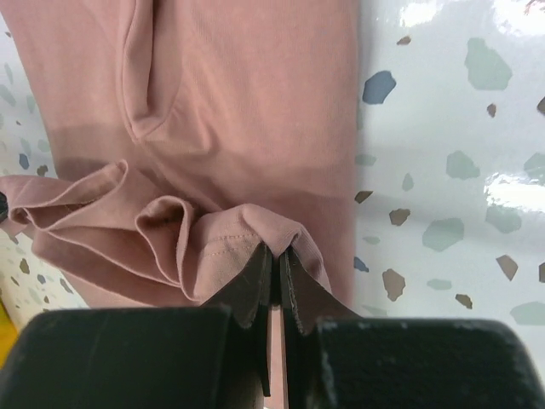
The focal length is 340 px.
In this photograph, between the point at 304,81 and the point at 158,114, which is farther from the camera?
the point at 158,114

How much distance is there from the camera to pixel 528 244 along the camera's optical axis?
0.15 m

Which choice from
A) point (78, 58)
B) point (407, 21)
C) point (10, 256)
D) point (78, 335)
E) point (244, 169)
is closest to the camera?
point (78, 335)

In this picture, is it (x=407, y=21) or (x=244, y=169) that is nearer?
(x=407, y=21)

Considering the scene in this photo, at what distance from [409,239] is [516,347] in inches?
5.75

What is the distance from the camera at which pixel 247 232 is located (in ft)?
0.50

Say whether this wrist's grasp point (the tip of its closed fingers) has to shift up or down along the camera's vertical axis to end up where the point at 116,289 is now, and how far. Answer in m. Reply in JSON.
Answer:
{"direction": "down", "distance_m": 0.028}

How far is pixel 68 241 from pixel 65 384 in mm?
175

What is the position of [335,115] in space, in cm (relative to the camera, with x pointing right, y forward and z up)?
(2.5, 15.2, 4.3)

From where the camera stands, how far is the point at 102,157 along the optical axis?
22.7 centimetres

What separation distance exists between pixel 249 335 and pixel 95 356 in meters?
0.02

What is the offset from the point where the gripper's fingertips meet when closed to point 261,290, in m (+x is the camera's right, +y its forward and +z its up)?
(-0.003, -0.058, -0.004)

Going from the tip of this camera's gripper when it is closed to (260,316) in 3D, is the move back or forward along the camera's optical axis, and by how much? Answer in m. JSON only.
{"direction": "back", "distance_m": 0.077}

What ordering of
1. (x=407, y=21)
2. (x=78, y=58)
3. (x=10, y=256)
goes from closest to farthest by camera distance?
(x=407, y=21) → (x=78, y=58) → (x=10, y=256)

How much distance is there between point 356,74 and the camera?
0.469 ft

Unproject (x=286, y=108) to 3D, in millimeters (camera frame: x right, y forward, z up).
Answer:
(3, 158, 48)

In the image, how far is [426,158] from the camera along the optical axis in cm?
15.2

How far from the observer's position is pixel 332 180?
16.5 centimetres

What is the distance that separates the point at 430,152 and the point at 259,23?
0.314 feet

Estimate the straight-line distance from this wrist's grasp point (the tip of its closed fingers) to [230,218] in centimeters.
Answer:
2.7

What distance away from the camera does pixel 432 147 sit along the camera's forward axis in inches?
5.87

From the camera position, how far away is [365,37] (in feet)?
0.47

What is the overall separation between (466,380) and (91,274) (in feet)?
0.68

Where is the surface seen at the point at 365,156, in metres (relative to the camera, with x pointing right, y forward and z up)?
(0.042, 0.163, 0.026)

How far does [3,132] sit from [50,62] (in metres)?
0.10

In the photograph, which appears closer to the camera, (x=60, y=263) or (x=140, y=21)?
(x=140, y=21)

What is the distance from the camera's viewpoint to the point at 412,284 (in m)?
0.18
